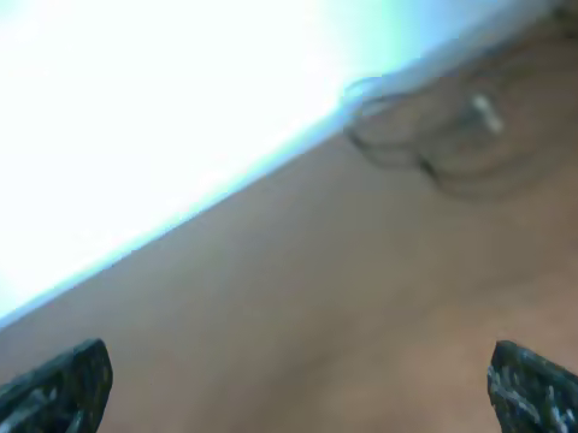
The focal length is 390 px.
Input: The spot at pixel (174,327) is further than the spot at pixel (518,333) by how much?
1: 9.4 cm
2: 4.5 cm
3: 19.4 cm
4: 2.2 cm
Output: 3
Input: The spot at pixel (466,191) is further than the spot at pixel (525,266) by how much?
1: 13.7 cm
2: 4.2 cm
3: 7.6 cm
Output: 3
Input: The spot at pixel (572,48) is further than the spot at pixel (547,368) by how much?
1: 32.0 cm
2: 50.9 cm
Output: 1
Input: The spot at pixel (57,291): less than 50 cm from camera?
1: No
2: Yes
Output: 1
